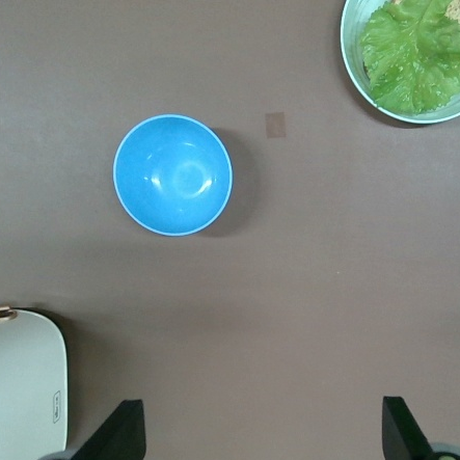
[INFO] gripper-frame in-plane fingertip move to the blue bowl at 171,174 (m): 0.138 left / 0.130 up
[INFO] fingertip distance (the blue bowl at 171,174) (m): 0.396
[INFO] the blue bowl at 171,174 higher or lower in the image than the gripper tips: higher
